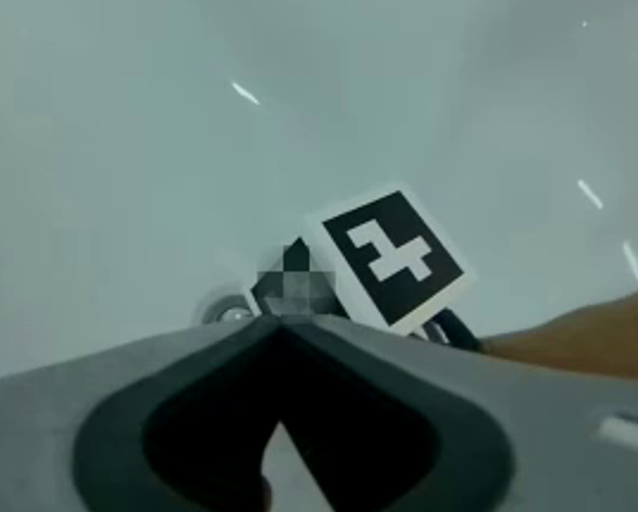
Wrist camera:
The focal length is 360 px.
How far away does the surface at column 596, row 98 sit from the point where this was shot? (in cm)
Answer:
29.2 cm
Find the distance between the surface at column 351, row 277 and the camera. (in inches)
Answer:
6.0 in
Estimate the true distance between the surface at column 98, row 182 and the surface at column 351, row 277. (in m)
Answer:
0.340 m
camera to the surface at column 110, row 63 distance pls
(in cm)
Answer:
34.8 cm
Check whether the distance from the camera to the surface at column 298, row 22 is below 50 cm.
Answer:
yes
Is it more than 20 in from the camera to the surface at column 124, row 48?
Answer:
no
